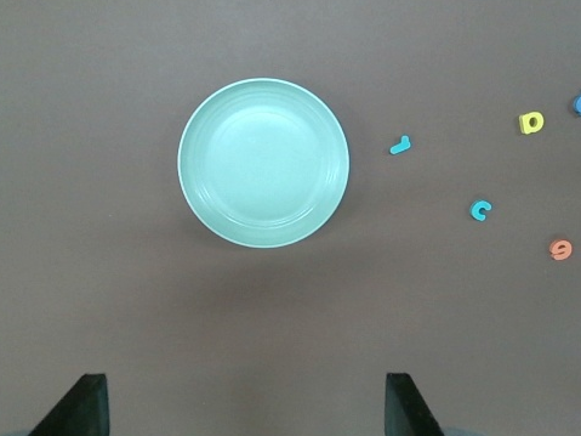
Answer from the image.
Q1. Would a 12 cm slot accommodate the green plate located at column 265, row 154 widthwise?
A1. no

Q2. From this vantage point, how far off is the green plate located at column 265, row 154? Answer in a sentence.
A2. From the viewpoint of this photo, the green plate located at column 265, row 154 is 0.559 m away.

